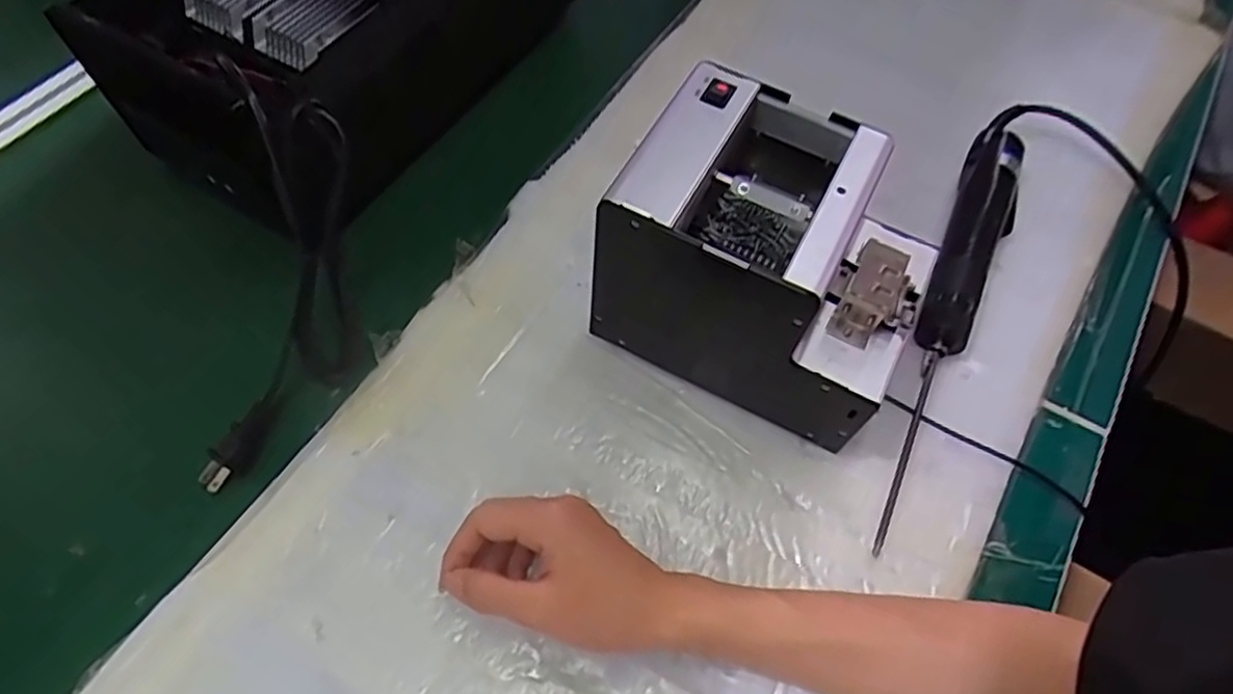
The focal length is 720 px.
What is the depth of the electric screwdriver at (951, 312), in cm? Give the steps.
Edge pixels: (1007, 131), (877, 556)
True span parallel to the image plane ~ 30.2 cm
Apparent span = sqrt((1007 - 877)**2 + (556 - 131)**2) = 444 px
Distance from the camera = focal length * true span / apparent span = 720 * 30.2 / 444 = 49.0 cm
